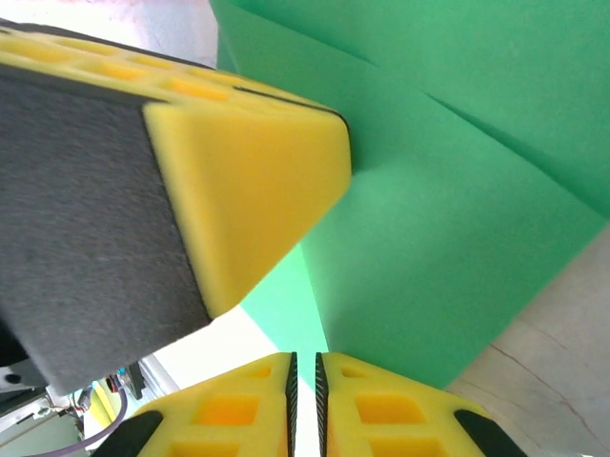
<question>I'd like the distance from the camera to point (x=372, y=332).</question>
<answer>0.090 metres</answer>
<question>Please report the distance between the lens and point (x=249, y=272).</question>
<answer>0.061 metres</answer>
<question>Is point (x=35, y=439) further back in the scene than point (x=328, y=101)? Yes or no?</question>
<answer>Yes</answer>
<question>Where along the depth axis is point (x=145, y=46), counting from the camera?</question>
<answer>0.129 metres</answer>
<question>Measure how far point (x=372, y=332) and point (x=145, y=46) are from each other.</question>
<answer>0.120 metres</answer>
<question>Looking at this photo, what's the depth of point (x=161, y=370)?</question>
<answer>0.296 metres</answer>
